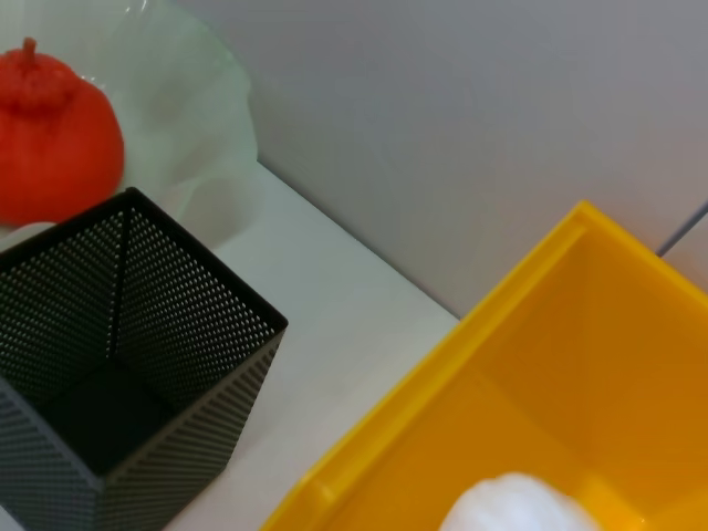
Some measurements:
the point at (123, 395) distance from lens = 28.9 cm.
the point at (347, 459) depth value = 18.0 cm.
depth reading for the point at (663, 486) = 32.3 cm.
